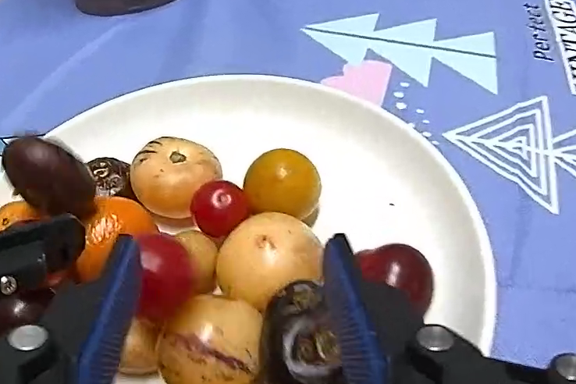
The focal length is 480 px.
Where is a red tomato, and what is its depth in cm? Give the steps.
Position in the image: (218, 208)
Endpoints: (197, 225), (240, 187)
Apparent size = sqrt((240 - 197)**2 + (225 - 187)**2) = 57 px
True size ~ 2.6 cm
Depth = focal length * true size / apparent size = 480 * 2.6 / 57 = 21.9 cm
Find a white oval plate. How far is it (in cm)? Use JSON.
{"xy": [391, 186], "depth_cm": 23.4}
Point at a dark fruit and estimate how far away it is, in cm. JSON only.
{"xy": [300, 356], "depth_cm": 13.6}
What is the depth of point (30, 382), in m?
0.07
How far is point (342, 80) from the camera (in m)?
0.34
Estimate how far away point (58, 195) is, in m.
0.19
